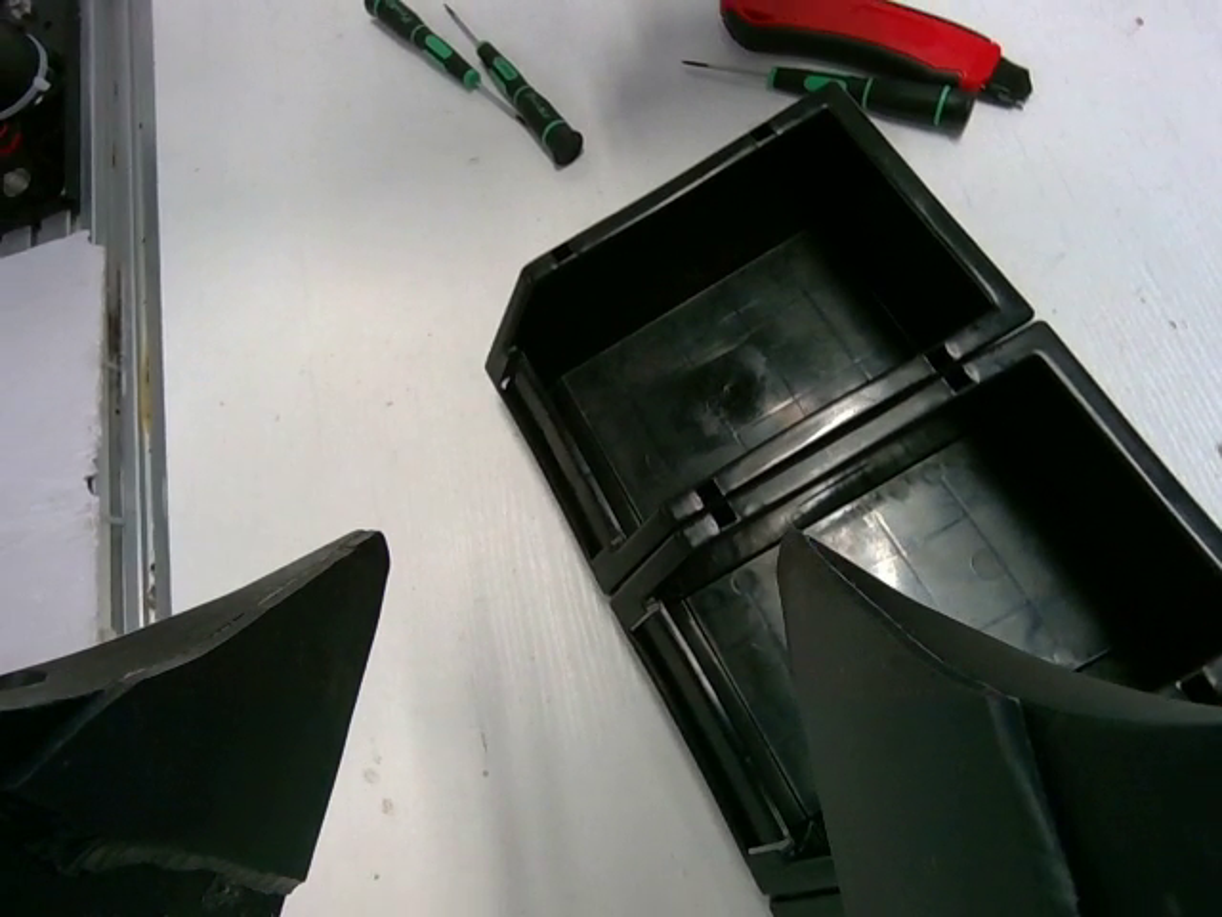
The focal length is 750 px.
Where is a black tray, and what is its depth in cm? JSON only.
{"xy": [778, 348], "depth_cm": 34.2}
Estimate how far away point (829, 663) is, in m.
0.117
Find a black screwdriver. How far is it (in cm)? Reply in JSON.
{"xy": [936, 106], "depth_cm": 34.3}
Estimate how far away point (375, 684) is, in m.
0.344
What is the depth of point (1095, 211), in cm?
32.7
